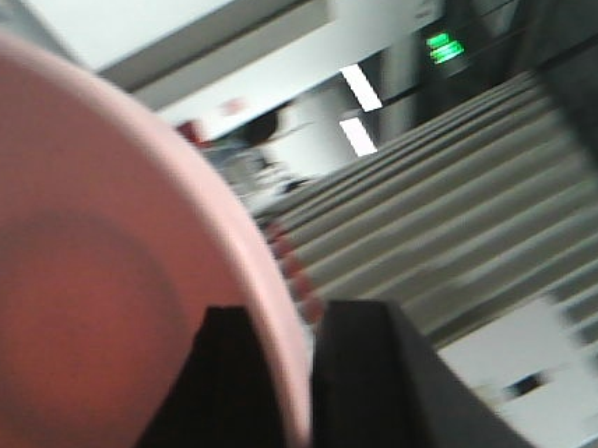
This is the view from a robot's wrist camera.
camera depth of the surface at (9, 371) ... 6.1 in
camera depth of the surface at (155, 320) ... 5.9 in
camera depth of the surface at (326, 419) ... 3.5 in
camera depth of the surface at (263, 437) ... 3.3 in
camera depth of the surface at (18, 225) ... 5.8 in
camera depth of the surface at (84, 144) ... 5.2 in
